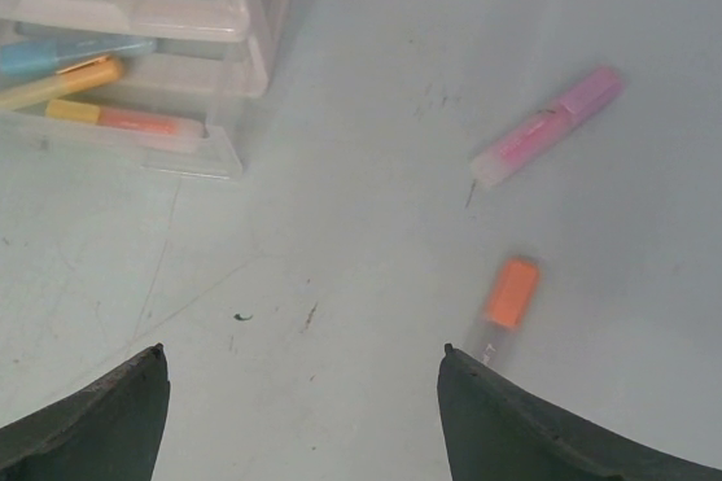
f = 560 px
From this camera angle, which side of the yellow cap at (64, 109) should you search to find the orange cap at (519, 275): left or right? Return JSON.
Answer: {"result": "right"}
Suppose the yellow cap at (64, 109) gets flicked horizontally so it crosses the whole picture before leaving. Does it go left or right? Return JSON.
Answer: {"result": "right"}
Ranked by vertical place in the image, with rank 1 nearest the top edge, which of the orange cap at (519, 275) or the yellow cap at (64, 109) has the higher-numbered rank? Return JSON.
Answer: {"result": "the orange cap"}
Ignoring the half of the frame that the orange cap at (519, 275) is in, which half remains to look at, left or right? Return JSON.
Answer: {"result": "left"}
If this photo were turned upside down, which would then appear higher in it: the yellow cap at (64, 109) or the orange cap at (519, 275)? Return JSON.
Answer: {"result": "the orange cap"}
